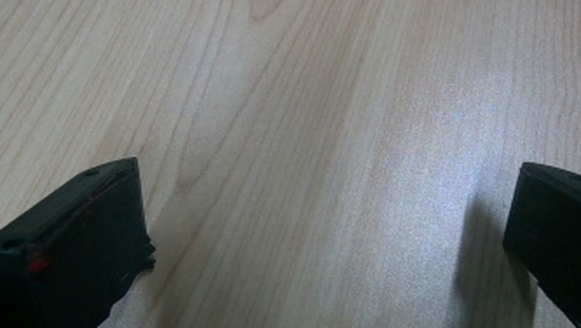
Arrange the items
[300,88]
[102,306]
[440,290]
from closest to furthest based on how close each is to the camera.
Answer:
[102,306] → [440,290] → [300,88]

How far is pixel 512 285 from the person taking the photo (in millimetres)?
93

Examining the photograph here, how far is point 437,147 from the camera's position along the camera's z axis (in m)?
0.106

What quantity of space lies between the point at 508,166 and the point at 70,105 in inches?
5.01

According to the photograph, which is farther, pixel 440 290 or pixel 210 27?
pixel 210 27

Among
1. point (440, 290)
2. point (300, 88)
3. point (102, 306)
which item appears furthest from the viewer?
point (300, 88)

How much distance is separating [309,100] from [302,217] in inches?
1.38

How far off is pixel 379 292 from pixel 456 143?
0.153ft

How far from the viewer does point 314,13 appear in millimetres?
123

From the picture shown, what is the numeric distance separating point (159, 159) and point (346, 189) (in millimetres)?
52

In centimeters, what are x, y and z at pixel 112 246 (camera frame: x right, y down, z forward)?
(-3.2, 1.5, 6.8)

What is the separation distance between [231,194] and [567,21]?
120mm

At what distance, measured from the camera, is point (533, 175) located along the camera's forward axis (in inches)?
3.10

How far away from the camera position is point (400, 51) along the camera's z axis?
0.117m

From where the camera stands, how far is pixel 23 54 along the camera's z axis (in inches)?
4.70

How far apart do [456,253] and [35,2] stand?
0.502 ft

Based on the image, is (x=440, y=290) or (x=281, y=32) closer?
(x=440, y=290)

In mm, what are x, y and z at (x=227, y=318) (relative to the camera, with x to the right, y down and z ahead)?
(-15, 37, 91)

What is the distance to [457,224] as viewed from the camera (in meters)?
0.098

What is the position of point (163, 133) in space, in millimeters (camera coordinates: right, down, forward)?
(-37, -9, 109)

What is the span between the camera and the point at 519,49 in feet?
0.385

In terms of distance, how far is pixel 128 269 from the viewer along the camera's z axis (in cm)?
7.4
